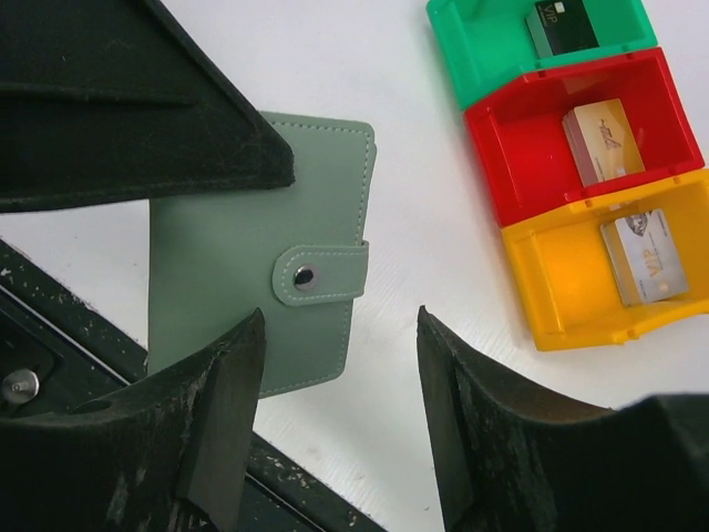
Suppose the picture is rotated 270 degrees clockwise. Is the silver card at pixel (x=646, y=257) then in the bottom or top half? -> Top
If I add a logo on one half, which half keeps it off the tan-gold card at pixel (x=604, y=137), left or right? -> Left
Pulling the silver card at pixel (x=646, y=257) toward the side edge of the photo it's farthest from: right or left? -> Left
